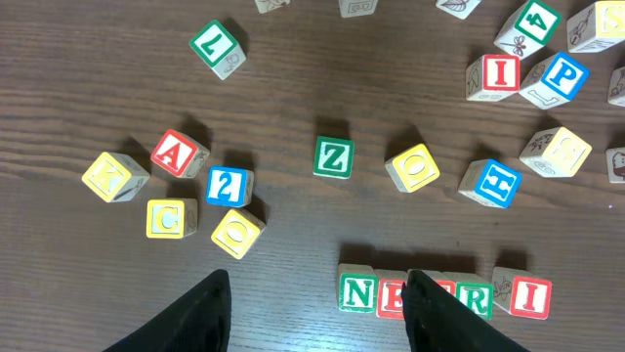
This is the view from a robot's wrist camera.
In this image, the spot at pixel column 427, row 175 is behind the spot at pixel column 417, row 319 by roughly 0.175 meters.
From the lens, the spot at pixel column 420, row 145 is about 0.250 meters away.
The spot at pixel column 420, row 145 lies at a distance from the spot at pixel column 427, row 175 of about 0.024 meters.
